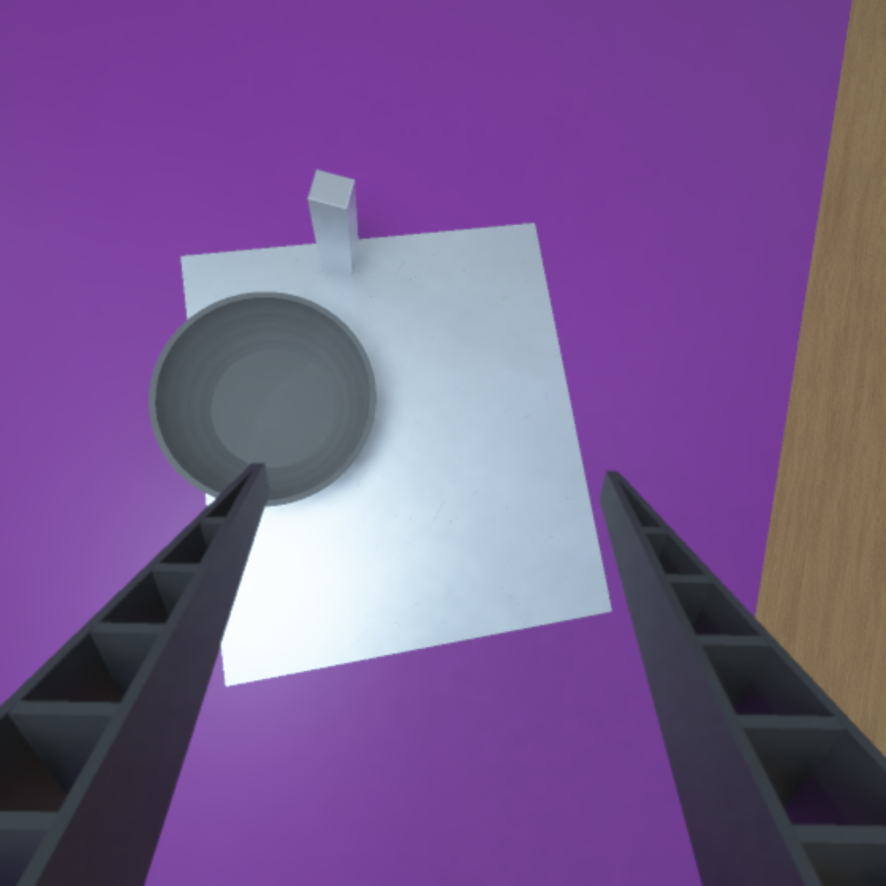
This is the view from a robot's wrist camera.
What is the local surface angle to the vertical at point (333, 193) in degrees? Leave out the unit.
89
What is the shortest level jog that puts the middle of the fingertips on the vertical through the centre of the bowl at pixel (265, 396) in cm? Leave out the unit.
10.6
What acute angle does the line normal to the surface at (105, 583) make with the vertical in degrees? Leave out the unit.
0
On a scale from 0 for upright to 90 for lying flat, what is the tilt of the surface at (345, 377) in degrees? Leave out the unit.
47
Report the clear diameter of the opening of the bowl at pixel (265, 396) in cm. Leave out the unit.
12.3
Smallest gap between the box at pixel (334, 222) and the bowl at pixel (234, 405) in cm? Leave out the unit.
3.6
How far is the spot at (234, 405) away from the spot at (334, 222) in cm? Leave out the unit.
13.0
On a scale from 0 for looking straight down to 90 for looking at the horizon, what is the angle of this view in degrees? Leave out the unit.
11
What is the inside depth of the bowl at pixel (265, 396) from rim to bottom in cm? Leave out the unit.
3.1
